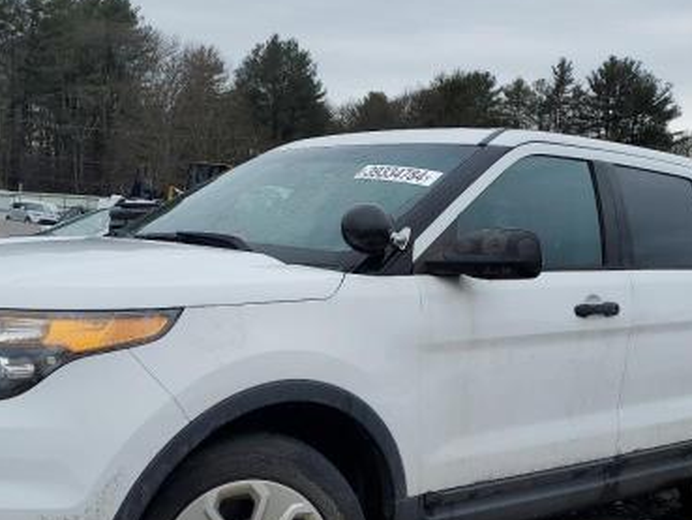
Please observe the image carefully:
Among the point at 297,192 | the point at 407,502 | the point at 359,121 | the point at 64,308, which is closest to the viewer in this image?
the point at 64,308

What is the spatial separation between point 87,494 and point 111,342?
0.40 meters

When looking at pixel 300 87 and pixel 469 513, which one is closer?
pixel 469 513

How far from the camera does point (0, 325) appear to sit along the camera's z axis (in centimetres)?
258

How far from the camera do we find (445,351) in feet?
10.9

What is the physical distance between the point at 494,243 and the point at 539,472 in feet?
3.14

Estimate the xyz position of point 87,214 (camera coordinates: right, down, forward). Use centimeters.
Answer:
(-253, -44, 972)

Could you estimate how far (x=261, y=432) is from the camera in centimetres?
299

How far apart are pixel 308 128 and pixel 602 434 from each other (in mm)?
71183

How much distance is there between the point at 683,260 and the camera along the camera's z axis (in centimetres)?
445

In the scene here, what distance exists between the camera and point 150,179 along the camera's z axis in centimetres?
6437

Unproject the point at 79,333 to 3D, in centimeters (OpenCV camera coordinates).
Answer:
(-70, 19, 260)

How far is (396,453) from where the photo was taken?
3.18 m

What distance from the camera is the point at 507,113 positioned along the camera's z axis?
70.9m

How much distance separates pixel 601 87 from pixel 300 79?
21314mm

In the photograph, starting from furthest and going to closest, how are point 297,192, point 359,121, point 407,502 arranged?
point 359,121 → point 297,192 → point 407,502

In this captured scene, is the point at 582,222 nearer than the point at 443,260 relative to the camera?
No

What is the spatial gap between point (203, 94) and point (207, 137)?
9.81ft

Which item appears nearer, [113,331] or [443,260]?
[113,331]

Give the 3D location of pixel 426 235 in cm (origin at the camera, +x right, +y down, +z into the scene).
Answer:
(27, -8, 337)

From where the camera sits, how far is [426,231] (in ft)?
11.1

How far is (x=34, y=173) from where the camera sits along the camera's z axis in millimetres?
68613

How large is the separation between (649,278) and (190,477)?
2.26m
